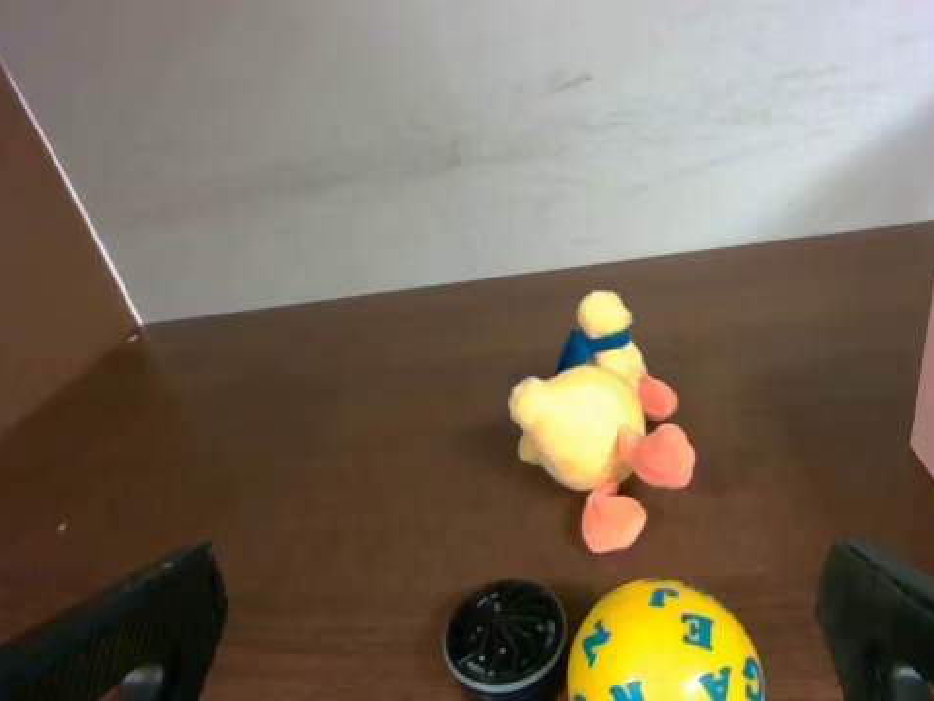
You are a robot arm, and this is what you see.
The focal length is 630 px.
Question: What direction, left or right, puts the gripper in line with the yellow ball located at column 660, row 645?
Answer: right

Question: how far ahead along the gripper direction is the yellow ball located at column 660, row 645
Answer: 2.9 inches

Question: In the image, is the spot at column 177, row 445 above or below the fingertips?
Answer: above

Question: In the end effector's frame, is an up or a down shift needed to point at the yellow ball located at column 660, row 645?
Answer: down

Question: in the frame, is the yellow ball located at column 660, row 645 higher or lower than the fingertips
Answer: lower

